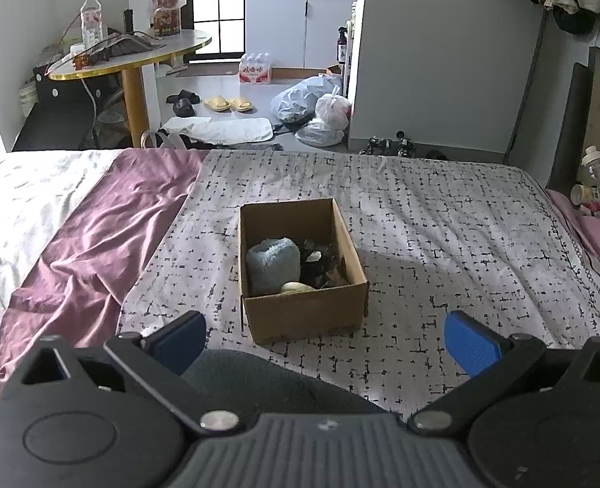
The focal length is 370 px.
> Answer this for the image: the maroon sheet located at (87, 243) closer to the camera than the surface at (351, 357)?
Nope.
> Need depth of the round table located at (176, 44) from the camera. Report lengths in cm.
About 89.6 centimeters.
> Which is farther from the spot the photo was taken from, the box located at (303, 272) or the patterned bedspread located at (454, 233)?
The patterned bedspread.
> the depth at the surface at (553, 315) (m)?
About 0.483 meters.
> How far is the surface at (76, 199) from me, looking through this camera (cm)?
About 72.1 centimeters.
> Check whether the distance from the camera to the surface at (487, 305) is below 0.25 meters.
Nope.
